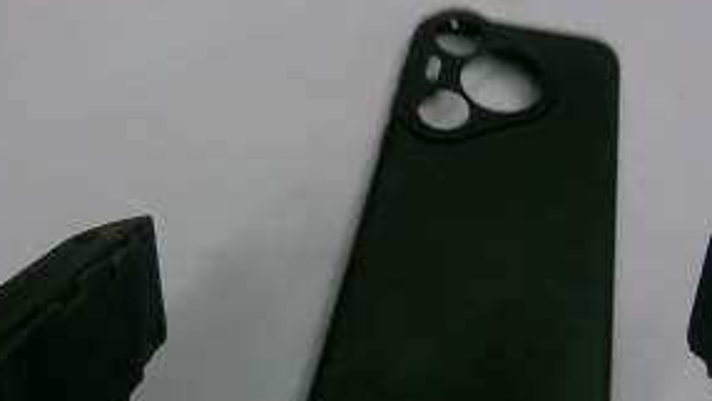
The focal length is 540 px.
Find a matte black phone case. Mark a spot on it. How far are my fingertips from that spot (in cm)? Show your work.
Where the fingertips would meet: pixel (421, 255), depth ≈ 11.4 cm
Matte black phone case: pixel (484, 257), depth ≈ 15.8 cm
Forward = object depth - fingertip depth = 15.8 - 11.4 = 4.4 cm
Right of the fingertips ≈ 2.2 cm
Down from the fingertips ≈ 0.4 cm
Total distance = sqrt(forward^2 + right^2 + down^2) = sqrt(4.4^2 + 2.2^2 + 0.4^2) = 4.9 cm
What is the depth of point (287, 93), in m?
0.199
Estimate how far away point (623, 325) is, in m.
0.158
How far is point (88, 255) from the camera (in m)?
0.074
